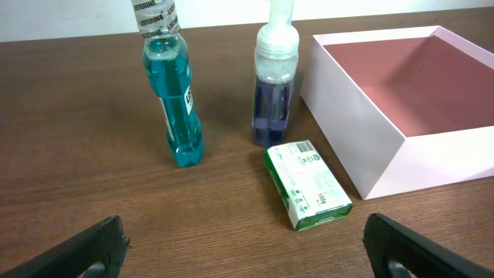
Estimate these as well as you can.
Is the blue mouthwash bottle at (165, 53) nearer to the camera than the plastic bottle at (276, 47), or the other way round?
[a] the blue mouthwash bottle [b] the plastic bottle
a

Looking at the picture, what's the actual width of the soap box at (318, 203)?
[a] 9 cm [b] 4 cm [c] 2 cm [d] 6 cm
d

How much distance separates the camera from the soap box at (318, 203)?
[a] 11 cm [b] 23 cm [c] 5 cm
b

